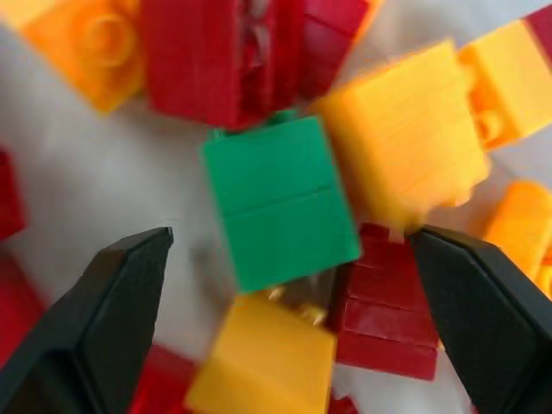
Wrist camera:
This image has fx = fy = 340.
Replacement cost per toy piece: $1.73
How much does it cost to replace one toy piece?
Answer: Replacing one toy piece costs $1.73.
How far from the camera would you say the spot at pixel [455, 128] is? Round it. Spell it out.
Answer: nine centimetres
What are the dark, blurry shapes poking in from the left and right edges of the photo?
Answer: They are the black fingers of a gripper.
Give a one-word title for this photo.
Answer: Bricks
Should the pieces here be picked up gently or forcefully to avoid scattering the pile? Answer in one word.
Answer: Gently
